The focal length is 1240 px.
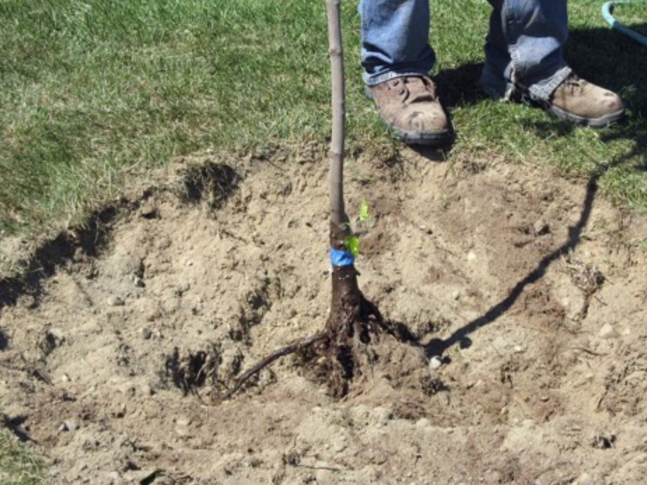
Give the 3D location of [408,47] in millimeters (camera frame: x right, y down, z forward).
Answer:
(338, -776, 4949)

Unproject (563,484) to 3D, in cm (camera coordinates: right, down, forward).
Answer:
(66, 67, 342)

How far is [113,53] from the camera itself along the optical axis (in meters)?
5.27

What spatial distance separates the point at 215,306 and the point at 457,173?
1.11 m

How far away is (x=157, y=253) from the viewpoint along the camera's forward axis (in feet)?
14.3

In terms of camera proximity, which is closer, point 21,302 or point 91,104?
point 21,302

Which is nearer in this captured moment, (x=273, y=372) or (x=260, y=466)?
(x=260, y=466)

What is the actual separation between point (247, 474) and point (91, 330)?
874 millimetres

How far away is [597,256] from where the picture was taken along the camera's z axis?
4.49 meters

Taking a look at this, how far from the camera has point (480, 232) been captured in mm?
4578

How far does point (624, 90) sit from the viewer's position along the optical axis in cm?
529

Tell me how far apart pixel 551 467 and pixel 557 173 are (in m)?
1.52

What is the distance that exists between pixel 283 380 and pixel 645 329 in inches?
48.9

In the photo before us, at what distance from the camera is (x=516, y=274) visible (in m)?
4.45

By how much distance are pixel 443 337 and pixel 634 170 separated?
1.07 meters

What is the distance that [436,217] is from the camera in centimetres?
463

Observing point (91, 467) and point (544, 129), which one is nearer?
point (91, 467)

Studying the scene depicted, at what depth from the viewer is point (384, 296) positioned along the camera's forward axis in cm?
431

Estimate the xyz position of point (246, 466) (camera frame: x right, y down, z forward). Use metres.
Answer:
(-0.21, 0.62, 3.41)

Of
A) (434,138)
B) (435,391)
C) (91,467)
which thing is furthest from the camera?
(434,138)

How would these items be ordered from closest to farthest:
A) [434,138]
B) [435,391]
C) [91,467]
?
[91,467] < [435,391] < [434,138]

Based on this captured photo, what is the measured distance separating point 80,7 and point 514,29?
194 cm

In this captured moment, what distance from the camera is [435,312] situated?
14.1 feet
